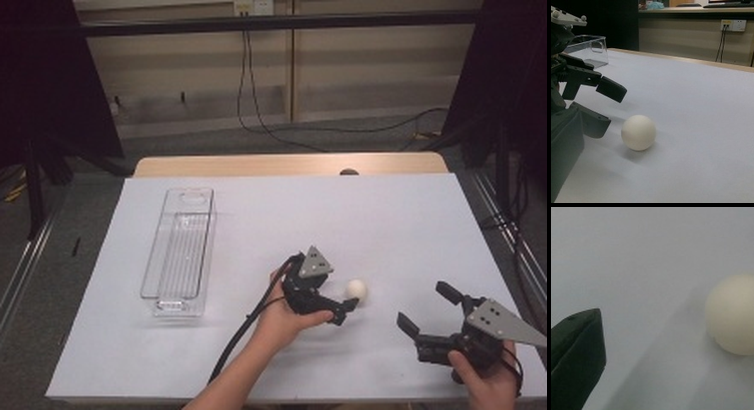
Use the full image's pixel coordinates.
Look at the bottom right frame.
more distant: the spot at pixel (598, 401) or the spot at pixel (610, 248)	The spot at pixel (610, 248)
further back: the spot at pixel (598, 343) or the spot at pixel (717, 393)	The spot at pixel (717, 393)
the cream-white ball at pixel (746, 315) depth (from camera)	105 mm
